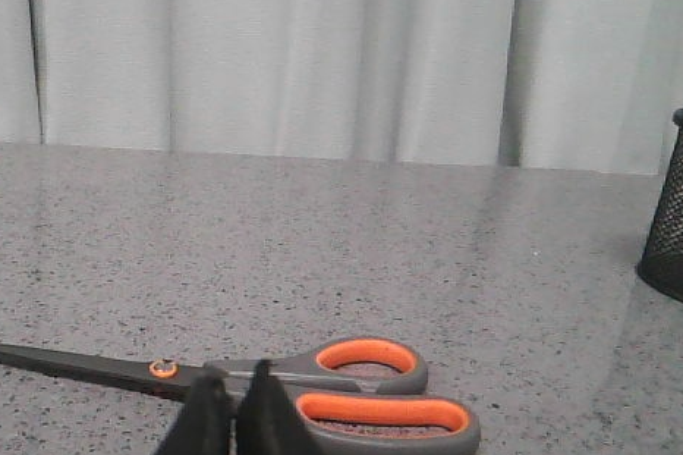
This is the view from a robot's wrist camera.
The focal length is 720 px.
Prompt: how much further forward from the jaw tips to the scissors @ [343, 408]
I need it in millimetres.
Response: 135 millimeters

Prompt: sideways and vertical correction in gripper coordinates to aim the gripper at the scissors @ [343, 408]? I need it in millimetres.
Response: Right by 42 millimeters; down by 91 millimeters

